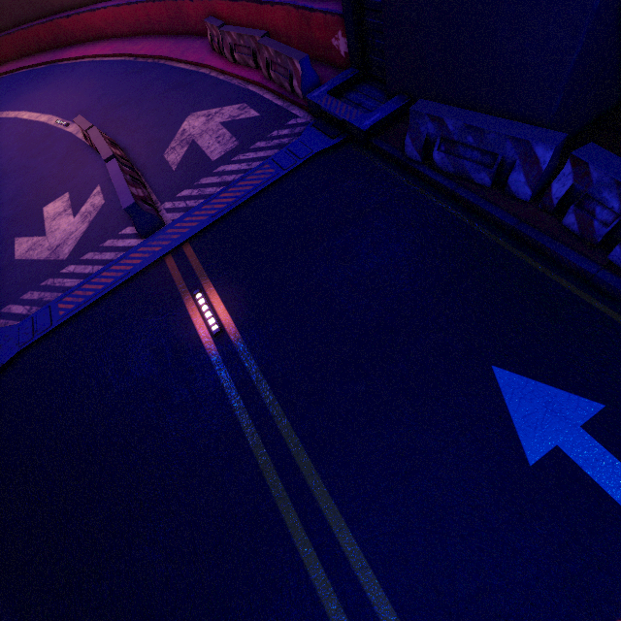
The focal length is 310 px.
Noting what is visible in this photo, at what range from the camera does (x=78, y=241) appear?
842cm

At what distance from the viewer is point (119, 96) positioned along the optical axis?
12.9 meters

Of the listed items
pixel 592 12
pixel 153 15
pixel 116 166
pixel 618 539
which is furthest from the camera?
pixel 153 15

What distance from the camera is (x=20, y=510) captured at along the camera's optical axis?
5008 millimetres

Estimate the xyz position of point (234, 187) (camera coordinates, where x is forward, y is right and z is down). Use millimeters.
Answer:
(7543, -1850, -2982)

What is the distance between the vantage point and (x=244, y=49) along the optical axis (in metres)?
10.2

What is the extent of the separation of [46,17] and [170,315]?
82.7ft

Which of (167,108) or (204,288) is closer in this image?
(204,288)

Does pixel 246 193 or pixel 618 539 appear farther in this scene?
pixel 246 193

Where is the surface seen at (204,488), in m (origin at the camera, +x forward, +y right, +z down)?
(4.41, -1.51, 2.53)

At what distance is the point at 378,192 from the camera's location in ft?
20.6

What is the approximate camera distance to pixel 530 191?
4.85 m

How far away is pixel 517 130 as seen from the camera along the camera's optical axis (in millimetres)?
4617

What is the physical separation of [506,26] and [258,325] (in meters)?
5.81

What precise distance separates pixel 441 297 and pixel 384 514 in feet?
10.1

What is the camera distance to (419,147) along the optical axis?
5832 millimetres

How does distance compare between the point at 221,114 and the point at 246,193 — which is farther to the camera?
the point at 221,114

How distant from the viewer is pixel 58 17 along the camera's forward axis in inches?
698

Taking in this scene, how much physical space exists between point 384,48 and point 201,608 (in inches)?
394

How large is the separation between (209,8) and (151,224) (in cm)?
1030

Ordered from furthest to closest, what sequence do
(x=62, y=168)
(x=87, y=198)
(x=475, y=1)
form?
1. (x=62, y=168)
2. (x=87, y=198)
3. (x=475, y=1)

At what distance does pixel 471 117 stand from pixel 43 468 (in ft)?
30.2

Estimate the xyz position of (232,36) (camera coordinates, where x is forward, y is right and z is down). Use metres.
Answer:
(10.24, -2.58, -9.04)
